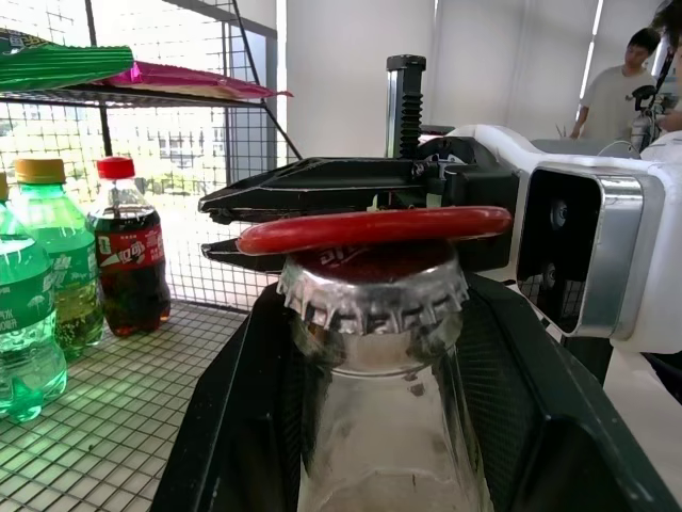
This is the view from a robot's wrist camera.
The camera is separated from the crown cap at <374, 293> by 0.065 metres.
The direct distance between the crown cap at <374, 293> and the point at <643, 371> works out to 0.386 metres.
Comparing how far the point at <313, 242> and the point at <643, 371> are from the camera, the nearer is the point at <313, 242>.
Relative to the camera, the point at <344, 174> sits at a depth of 0.125 metres.
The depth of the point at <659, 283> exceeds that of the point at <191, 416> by 0.030 metres.
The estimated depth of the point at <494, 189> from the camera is 0.126 metres.
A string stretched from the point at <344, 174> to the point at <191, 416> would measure 0.083 metres.
